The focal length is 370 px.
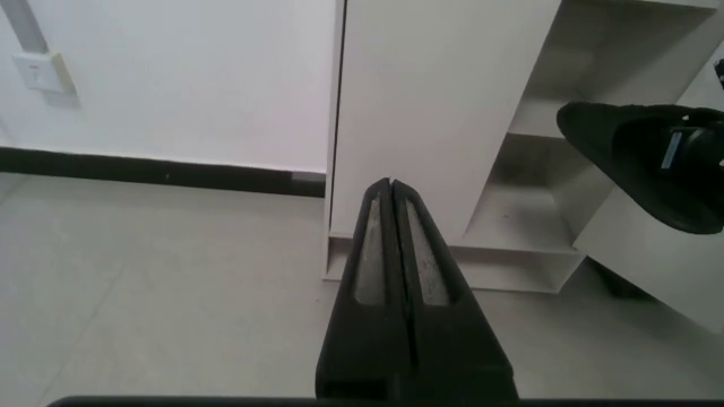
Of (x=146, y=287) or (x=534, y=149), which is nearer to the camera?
(x=146, y=287)

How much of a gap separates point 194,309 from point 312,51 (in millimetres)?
570

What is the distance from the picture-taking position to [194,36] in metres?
0.73

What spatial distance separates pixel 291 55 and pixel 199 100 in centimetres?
23.4

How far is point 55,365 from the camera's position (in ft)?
2.02

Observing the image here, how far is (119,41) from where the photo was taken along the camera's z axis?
735 millimetres

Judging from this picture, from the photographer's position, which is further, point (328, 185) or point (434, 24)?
point (328, 185)

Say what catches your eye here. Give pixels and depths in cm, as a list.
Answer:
- black slippers (651, 158): 37.9 cm

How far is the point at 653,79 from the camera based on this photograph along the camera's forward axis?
589 mm

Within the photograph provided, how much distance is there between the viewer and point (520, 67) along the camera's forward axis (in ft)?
1.63

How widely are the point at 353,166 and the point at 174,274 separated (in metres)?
0.46

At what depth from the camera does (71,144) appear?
0.88 meters

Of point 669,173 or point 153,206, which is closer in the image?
point 669,173

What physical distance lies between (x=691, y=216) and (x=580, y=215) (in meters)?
0.42

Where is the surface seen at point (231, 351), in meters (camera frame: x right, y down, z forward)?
(-0.235, 0.261, 0.667)

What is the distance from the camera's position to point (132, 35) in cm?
73.0

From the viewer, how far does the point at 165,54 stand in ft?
2.47

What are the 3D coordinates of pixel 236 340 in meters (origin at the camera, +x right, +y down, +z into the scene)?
(-0.230, 0.247, 0.681)
